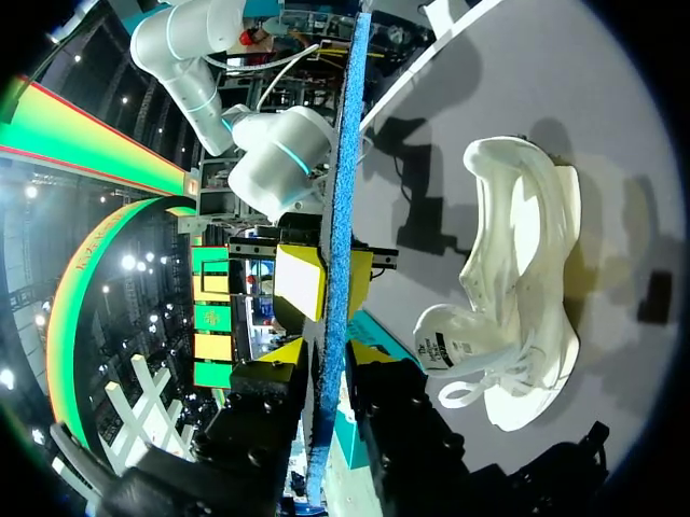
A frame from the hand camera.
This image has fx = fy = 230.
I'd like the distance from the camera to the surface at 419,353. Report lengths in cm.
around 13.5cm

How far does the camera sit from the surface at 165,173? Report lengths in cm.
around 427.9cm

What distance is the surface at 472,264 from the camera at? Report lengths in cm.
around 17.1cm

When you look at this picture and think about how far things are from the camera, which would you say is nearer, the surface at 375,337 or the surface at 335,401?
the surface at 335,401

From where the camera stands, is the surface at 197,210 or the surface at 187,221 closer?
the surface at 197,210

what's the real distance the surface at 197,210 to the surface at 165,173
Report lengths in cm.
around 410.9cm

